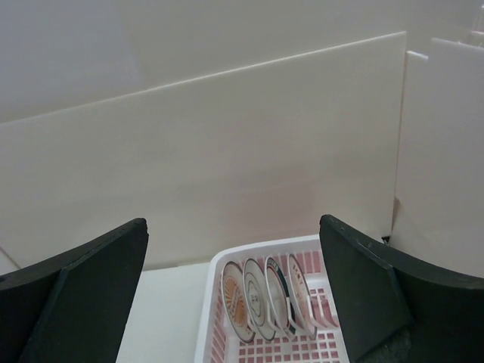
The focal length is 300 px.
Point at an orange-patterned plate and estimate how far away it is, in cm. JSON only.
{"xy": [232, 281], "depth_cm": 69.8}
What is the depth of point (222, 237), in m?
0.881
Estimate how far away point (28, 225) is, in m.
0.868
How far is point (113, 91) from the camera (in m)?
0.651
